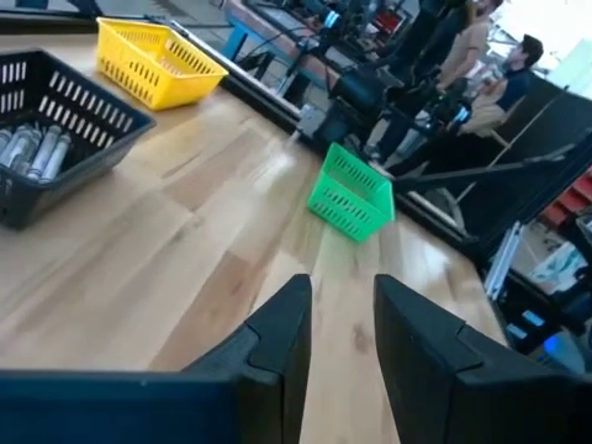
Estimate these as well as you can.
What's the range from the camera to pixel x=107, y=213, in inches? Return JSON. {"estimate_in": 12.5}
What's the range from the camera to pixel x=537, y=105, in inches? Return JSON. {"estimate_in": 131.2}
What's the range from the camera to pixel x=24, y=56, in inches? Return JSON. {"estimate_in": 12.7}
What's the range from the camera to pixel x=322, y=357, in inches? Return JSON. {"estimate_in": 13.0}
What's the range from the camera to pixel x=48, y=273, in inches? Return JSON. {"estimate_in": 9.9}
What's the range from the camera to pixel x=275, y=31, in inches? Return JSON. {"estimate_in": 64.0}
